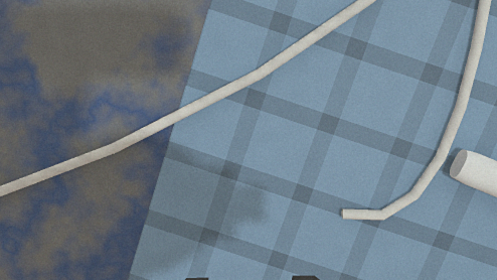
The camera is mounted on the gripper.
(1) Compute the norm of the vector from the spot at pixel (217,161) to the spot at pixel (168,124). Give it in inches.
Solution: 1.1 in
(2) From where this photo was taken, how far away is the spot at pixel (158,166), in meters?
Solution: 0.217 m
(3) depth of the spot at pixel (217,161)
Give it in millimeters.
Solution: 214 mm
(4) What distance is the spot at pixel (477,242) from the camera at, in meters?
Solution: 0.215 m
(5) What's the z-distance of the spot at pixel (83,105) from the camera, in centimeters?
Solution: 21.3 cm
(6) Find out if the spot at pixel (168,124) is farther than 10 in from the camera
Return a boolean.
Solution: false
